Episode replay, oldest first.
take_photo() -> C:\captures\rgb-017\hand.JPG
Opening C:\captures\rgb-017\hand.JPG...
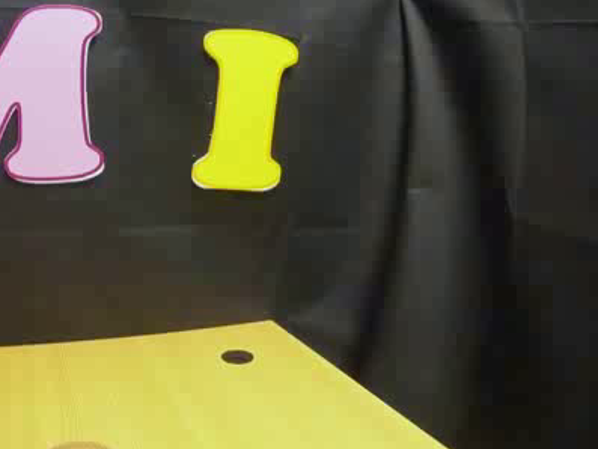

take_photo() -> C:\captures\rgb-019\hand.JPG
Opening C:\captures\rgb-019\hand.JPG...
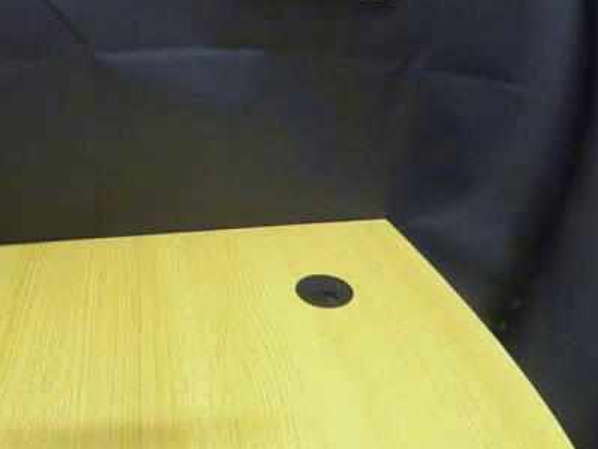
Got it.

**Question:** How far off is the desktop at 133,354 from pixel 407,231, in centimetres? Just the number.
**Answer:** 39.1

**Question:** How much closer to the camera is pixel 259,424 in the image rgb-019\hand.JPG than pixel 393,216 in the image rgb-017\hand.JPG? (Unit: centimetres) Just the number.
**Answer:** 70.1

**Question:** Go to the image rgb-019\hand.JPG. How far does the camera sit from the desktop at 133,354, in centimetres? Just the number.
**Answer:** 34.5

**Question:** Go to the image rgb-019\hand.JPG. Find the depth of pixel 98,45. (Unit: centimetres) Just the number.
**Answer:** 37.3

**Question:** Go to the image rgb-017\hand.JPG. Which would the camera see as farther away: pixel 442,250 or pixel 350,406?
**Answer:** pixel 442,250

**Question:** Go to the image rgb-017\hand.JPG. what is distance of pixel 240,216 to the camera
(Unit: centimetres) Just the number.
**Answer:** 85.2

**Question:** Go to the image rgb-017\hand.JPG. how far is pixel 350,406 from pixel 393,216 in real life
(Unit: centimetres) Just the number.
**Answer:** 47.7

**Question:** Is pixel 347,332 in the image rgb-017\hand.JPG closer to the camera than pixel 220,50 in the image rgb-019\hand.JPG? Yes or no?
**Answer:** no

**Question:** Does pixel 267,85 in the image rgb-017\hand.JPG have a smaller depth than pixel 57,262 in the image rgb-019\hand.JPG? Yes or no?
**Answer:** no

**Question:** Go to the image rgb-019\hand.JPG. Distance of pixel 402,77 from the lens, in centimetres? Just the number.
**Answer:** 48.7

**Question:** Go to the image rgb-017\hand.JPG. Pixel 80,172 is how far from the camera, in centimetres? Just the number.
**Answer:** 67.2

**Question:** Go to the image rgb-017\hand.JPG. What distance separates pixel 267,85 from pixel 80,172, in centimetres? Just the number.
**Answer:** 36.3

